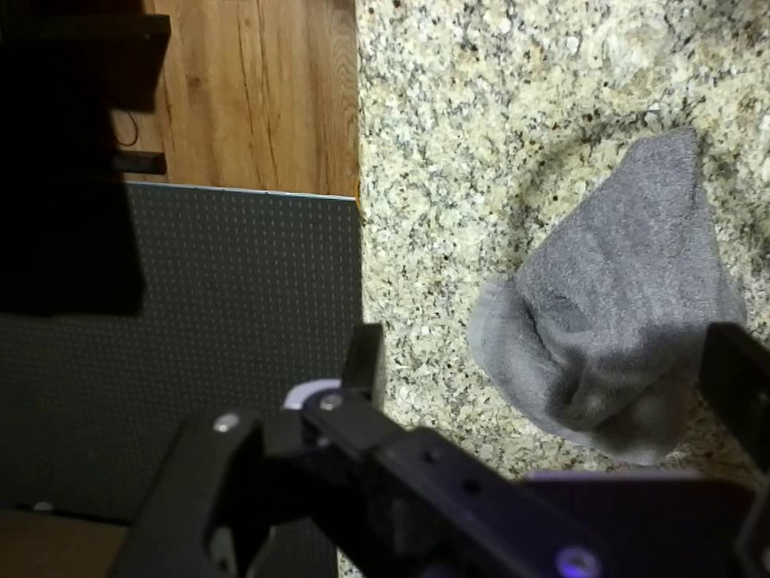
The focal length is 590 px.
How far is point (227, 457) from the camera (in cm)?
9.8
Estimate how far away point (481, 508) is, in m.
0.081
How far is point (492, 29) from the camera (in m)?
0.473
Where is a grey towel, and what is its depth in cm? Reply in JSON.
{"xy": [626, 257], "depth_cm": 38.6}
